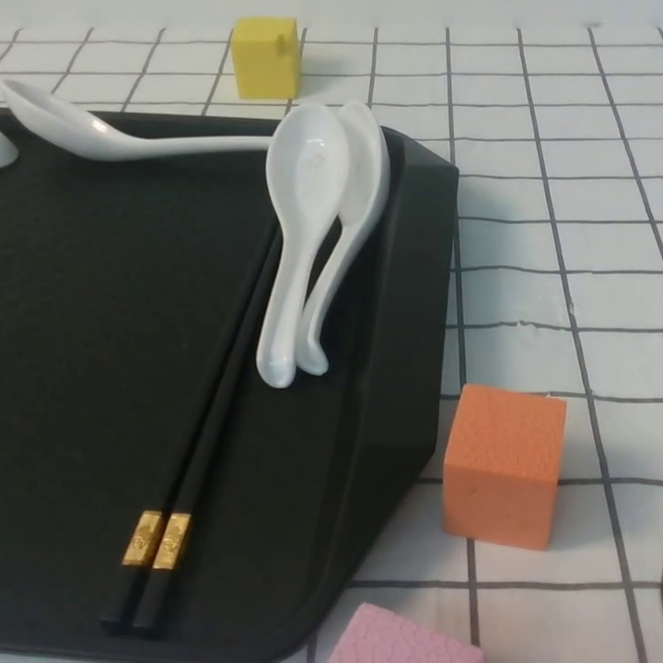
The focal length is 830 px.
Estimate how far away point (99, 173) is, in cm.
41.5
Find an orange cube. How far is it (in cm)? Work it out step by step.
Pixel: (503, 454)
Edge pixels: (489, 541), (514, 392)
Span in the image = sqrt((514 - 489)^2 + (541 - 392)^2) = 151 px
True span: about 4.6 cm
Distance from the camera = focal length * true span / span in the image = 830 * 4.6 / 151 = 25.3 cm
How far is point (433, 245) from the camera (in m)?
0.335
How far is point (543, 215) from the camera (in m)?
0.392
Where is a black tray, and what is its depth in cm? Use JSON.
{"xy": [24, 291], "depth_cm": 35.0}
